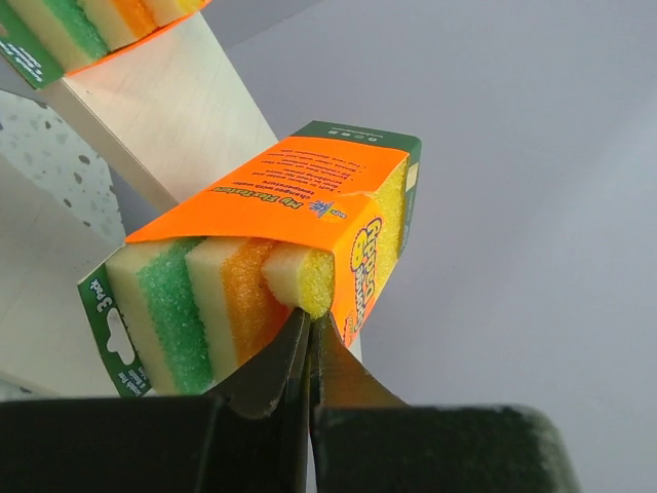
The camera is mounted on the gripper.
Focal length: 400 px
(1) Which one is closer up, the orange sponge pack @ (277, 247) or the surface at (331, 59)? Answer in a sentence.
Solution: Comparing the orange sponge pack @ (277, 247) with the surface at (331, 59), the nearer to the camera is the orange sponge pack @ (277, 247).
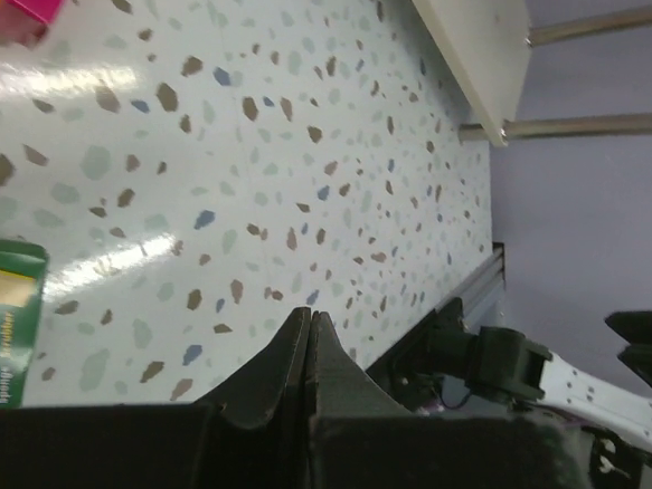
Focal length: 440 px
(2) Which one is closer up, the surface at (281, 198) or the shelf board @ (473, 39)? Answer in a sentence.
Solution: Comparing the surface at (281, 198) with the shelf board @ (473, 39), the nearer to the camera is the surface at (281, 198).
